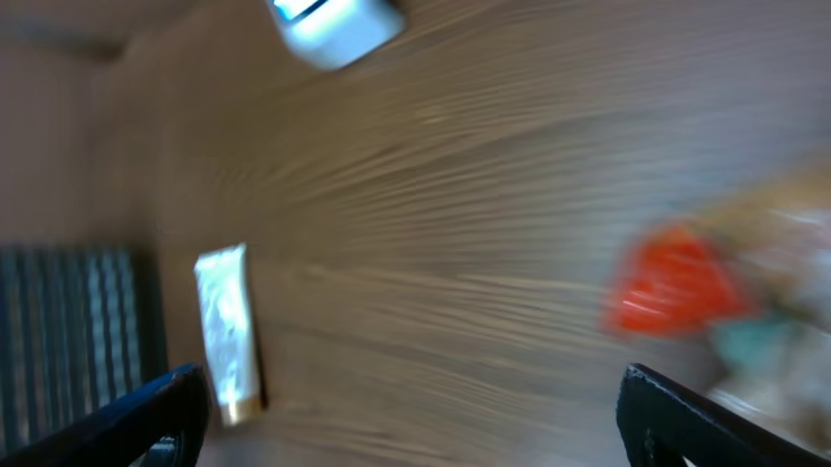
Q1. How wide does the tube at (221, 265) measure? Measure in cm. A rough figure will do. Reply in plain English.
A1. The width across the tube at (221, 265) works out to 6 cm.

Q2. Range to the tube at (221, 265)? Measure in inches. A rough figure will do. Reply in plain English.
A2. Measured from the camera, the tube at (221, 265) is 22 in away.

